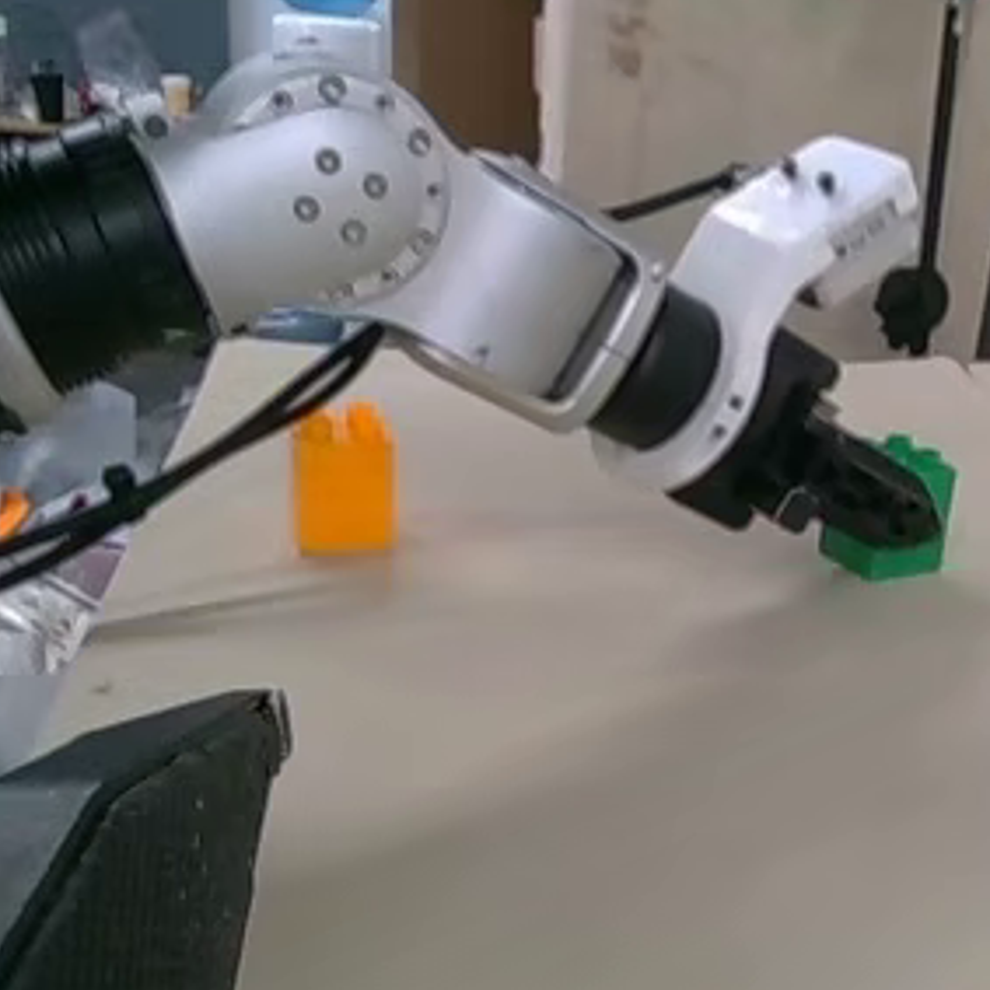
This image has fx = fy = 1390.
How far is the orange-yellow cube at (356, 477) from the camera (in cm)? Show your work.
Actual span ≈ 3.3 cm
Edge pixels: (292, 477), (397, 477)
Apparent span = 397 - 292 = 105 px
Distance = focal length · actual span / apparent span = 1390 · 3.3 / 105 = 43.7 cm
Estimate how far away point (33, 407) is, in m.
0.318
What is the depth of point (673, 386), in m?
0.384
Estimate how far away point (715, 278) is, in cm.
39.9
